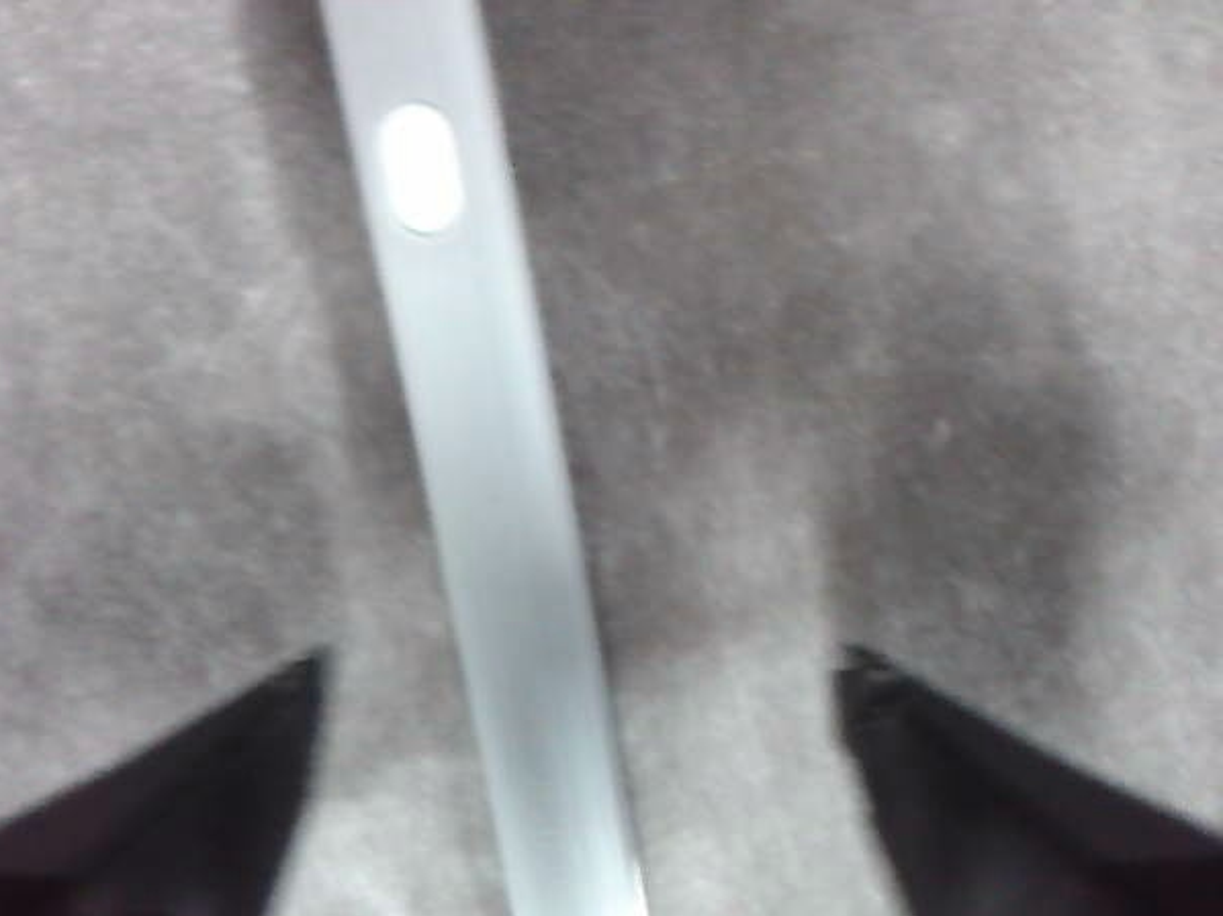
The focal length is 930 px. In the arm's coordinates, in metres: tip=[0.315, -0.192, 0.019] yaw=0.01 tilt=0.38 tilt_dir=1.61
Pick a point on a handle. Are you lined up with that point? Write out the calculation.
Handle: at (497, 534)
Where the gripper would land: (583, 679)
Offset right in the image ≈ -0.012 m
Offset up in the image ≈ 0.021 m
Image right, in the arm's axes = (cos(yaw), sin(yaw)) = (cos(0.01), sin(0.01)) = (1.000, 0.010)
Image up, in the arm's axes = (-sin(yaw), cos(yaw)) = (-0.010, 1.000)
Move = offset right × image right + offset up × image up = -0.012 × (1.000, 0.010) + 0.021 × (-0.010, 1.000) = (-0.012, 0.021) m
Goal = tip + move = (0.315, -0.192) + (-0.012, 0.021) = (0.303, -0.171) m
Distance to move = √((-0.012)² + 0.021²) = 0.024 m
Lined up (within 0.02 m)? 0.024 ≥ 0.02, so no
